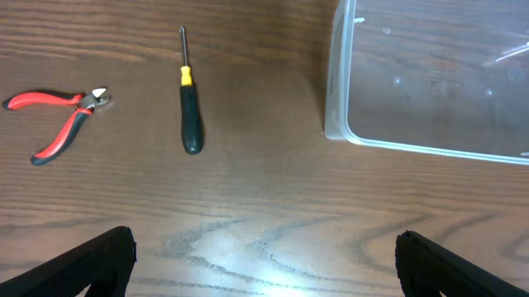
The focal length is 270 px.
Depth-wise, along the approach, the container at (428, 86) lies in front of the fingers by 261 millimetres.
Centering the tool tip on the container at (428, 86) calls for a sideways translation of 202 millimetres to the right.
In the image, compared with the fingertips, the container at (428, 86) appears higher.
